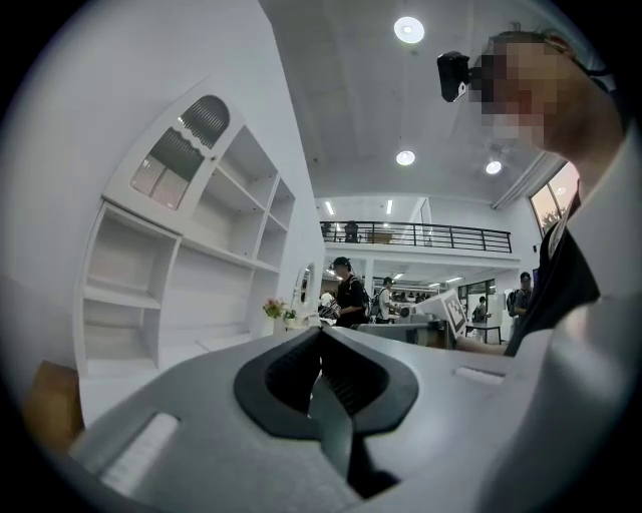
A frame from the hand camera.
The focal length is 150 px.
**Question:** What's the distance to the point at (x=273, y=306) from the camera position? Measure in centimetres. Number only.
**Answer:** 89.2

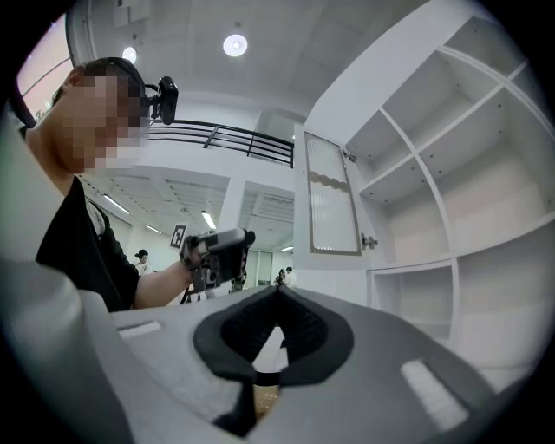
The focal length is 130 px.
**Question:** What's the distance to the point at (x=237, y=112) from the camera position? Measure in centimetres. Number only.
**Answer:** 274.4

